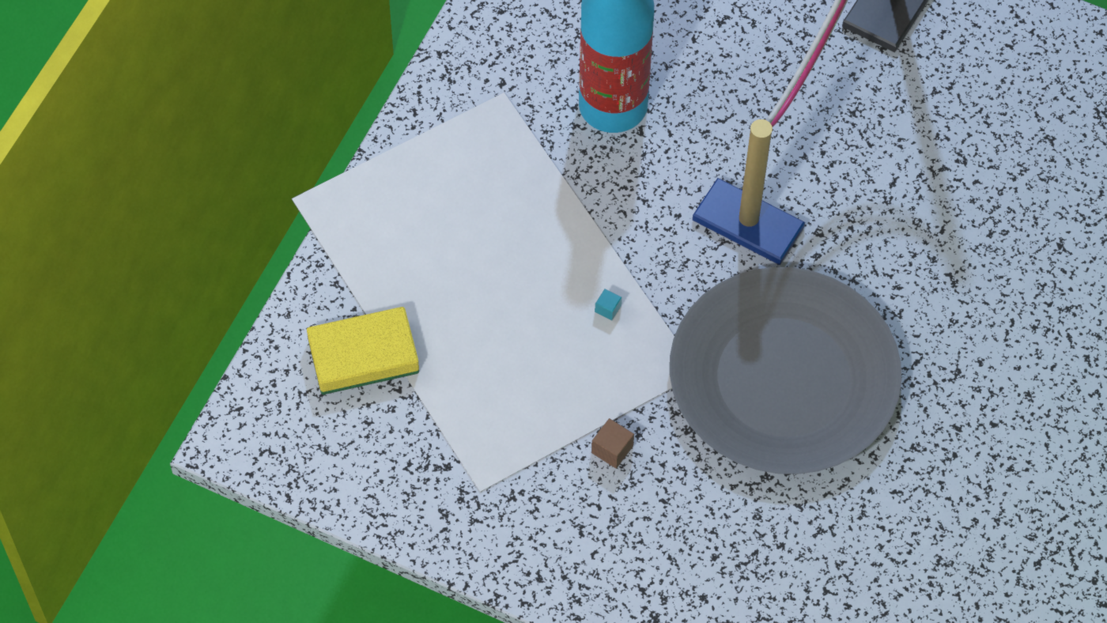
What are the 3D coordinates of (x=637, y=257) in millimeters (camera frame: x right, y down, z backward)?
(89, -57, -2927)

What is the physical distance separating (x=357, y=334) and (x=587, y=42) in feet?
1.27

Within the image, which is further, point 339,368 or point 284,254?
point 284,254

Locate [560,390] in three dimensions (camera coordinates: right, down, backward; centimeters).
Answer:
(0.7, 8.2, -284.9)

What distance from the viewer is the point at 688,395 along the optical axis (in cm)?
282.8

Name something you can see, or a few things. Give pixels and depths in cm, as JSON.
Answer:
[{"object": "plate", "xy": [785, 370], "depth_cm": 285.8}, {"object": "sponge", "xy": [363, 350], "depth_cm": 283.8}]

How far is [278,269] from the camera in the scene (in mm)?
3738

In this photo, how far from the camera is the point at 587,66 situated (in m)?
2.91

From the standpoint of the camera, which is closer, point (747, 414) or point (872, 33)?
point (747, 414)

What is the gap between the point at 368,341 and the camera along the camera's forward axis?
2843mm

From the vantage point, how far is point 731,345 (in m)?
2.87

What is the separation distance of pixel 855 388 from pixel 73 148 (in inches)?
34.26

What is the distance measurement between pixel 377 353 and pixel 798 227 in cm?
46.9

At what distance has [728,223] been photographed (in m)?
2.93

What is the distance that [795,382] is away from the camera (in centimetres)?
285.1

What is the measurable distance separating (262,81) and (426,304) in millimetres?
647

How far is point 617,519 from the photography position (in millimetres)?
2784
